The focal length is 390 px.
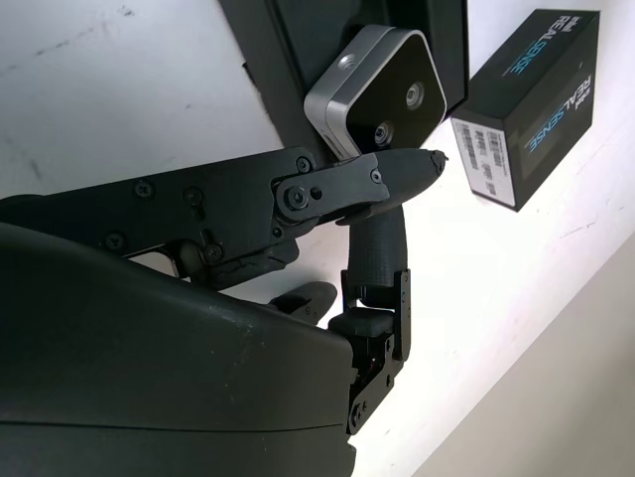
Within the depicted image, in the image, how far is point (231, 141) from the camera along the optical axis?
167 mm

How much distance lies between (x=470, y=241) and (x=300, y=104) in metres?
0.246

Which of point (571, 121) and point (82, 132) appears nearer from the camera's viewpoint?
point (82, 132)

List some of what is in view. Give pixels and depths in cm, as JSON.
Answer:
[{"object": "box", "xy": [289, 51], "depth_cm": 12.4}, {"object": "lid", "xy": [531, 99], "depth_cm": 22.1}]

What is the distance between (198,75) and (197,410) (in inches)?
5.02

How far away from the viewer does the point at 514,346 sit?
56.0 cm

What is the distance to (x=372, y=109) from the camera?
0.424 ft

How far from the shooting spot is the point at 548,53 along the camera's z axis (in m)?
0.224

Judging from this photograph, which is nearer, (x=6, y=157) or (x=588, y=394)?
(x=6, y=157)

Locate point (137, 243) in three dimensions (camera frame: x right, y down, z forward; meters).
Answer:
(-0.035, 0.001, 0.071)

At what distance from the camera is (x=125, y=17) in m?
0.127

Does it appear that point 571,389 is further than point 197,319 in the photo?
Yes

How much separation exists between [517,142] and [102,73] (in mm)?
217

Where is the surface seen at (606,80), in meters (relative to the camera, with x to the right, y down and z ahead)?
(0.256, -0.144, 0.352)

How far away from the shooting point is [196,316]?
6.1cm

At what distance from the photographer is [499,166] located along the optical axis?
24.9 cm

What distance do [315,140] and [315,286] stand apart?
0.354 feet

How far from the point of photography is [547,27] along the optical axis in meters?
0.235
